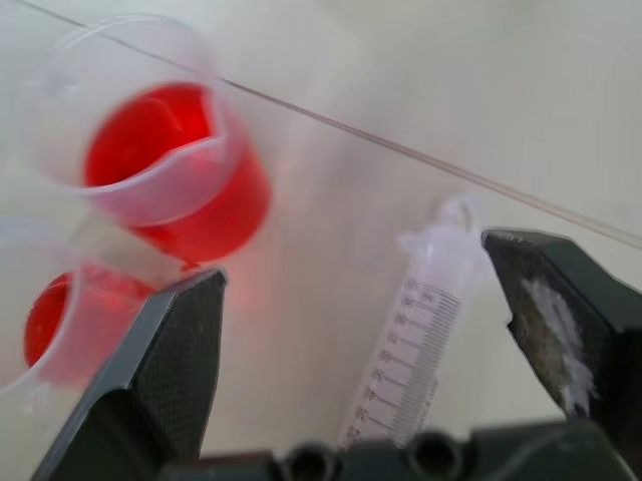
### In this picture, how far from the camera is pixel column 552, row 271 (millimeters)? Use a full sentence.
Looking through the camera, pixel column 552, row 271 is about 69 mm away.

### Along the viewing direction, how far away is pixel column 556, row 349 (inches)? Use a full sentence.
Along the camera's viewing axis, pixel column 556, row 349 is 2.8 in out.

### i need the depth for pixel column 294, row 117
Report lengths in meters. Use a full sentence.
From the viewpoint of this photo, pixel column 294, row 117 is 0.243 m away.

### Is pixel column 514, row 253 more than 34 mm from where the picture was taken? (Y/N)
Y

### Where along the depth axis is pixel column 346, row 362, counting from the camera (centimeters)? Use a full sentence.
Looking through the camera, pixel column 346, row 362 is about 18.7 cm away.

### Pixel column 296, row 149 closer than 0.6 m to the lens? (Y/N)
Y

